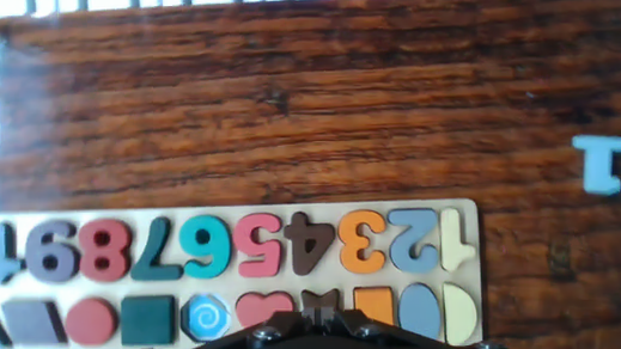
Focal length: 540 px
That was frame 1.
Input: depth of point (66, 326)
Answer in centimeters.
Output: 40.6 centimetres
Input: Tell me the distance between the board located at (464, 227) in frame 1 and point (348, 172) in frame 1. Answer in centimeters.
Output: 9.8 centimetres
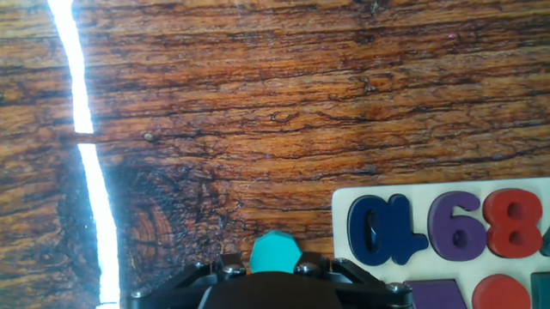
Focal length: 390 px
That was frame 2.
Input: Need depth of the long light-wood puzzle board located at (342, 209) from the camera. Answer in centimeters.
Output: 27.0 centimetres
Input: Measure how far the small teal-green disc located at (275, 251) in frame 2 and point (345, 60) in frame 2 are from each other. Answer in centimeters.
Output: 14.2 centimetres
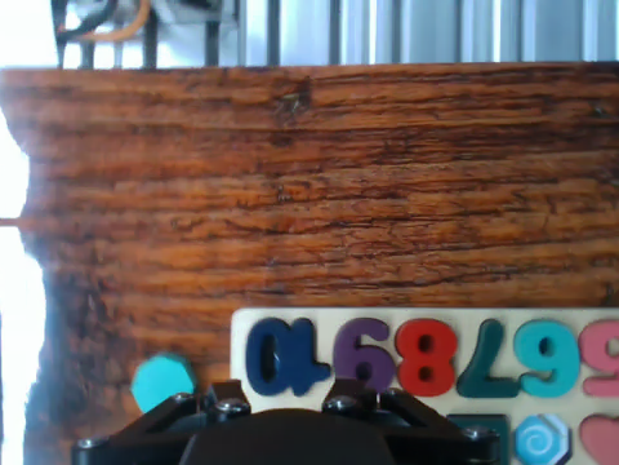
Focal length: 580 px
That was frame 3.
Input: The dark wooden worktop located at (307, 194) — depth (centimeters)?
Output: 37.2 centimetres
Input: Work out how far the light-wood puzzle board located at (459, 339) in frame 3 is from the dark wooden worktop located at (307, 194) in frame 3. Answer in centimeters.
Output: 13.1 centimetres
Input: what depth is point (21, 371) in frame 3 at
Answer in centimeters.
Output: 36.8 centimetres
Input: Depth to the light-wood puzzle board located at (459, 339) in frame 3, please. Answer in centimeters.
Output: 36.4 centimetres
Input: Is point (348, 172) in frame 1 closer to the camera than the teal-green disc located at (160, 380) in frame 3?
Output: Nope
